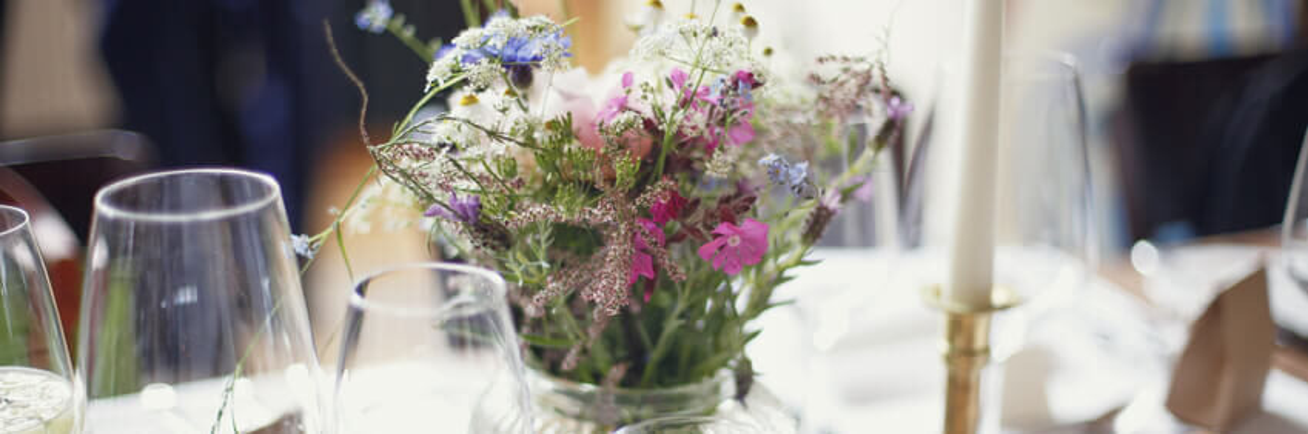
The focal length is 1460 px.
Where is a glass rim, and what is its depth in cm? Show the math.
Position in the image: (187, 214)
Edge pixels: (94, 203), (281, 190)
Size in pixels = sqrt((281 - 94)**2 + (203 - 190)**2) = 187 px
Physical size ~ 6.4 cm
Depth = focal length * physical size / size in pixels = 1460 * 6.4 / 187 = 50.0 cm
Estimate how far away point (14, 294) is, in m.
0.56
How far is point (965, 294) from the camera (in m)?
0.68
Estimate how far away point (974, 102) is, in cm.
64.4
